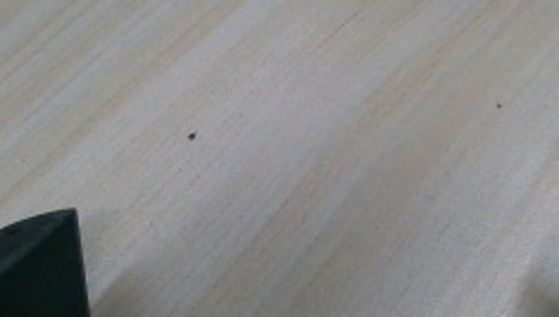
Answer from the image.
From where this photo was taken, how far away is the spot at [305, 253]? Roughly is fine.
Roughly 10 centimetres.
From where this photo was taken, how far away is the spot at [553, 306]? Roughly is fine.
Roughly 10 centimetres.
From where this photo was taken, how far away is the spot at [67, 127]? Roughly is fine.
Roughly 12 centimetres.
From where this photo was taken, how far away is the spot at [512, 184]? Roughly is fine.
Roughly 11 centimetres.
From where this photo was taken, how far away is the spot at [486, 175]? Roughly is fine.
Roughly 11 centimetres.
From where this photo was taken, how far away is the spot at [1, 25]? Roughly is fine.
Roughly 14 centimetres.
